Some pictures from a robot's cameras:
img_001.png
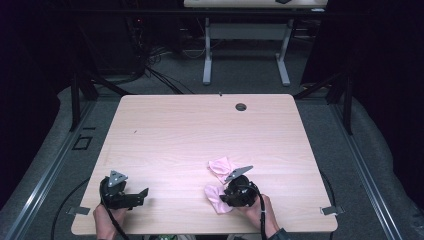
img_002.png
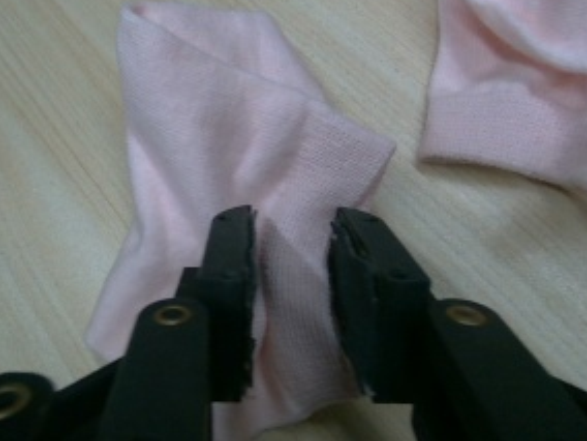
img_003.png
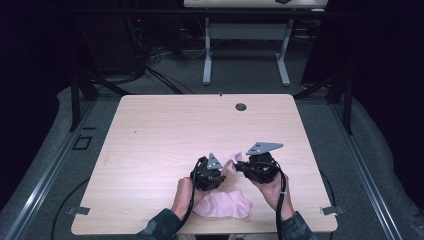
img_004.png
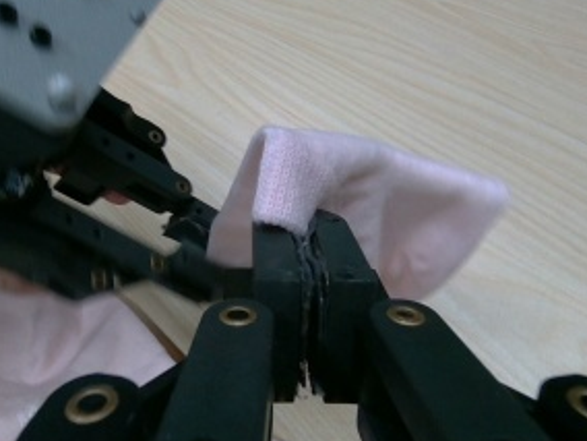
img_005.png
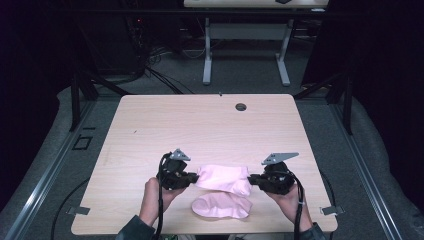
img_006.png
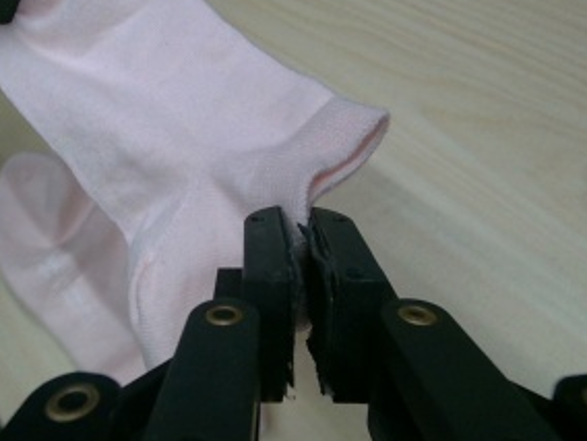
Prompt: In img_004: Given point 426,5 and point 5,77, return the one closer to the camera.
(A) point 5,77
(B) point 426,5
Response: A

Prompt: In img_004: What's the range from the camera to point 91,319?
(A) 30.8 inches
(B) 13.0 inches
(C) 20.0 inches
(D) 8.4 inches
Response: D

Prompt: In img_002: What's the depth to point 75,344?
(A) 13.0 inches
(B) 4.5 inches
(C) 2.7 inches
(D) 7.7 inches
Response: B

